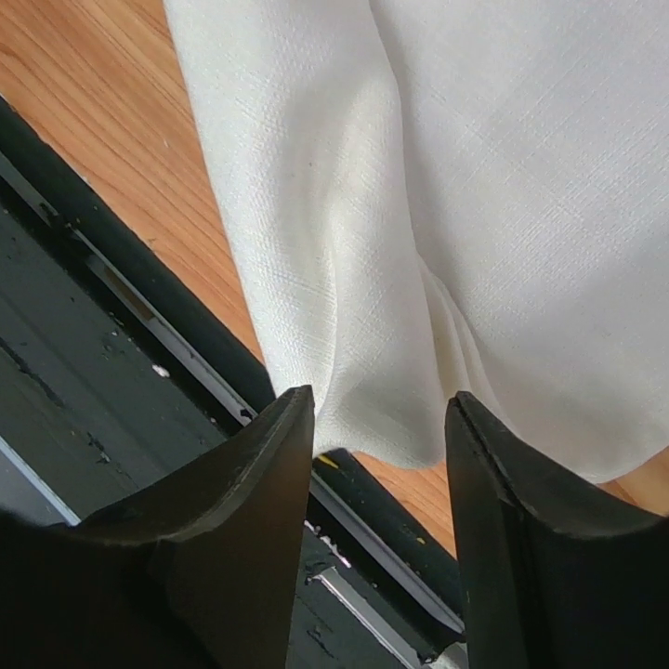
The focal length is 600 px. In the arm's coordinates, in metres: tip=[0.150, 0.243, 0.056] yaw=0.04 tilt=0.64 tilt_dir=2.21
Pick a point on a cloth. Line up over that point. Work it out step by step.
Cloth: at (561, 193)
Going straight down, the gripper lands at: (390, 386)
Error right in the image ~ 0.035 m
Error up in the image ~ 0.048 m
Image right, in the arm's axes = (cos(yaw), sin(yaw)) = (cos(0.04), sin(0.04)) = (0.999, 0.040)
Image up, in the arm's axes = (-sin(yaw), cos(yaw)) = (-0.040, 0.999)
Move = error right * image right + error up * image up = 0.035 * (0.999, 0.040) + 0.048 * (-0.040, 0.999) = (0.033, 0.049) m
Goal = tip + move = (0.150, 0.243) + (0.033, 0.049) = (0.183, 0.292) m
Distance to move = sqrt(0.033**2 + 0.049**2) = 0.059 m
Lined up before moving (within 0.02 m)? 0.059 >= 0.02, so no
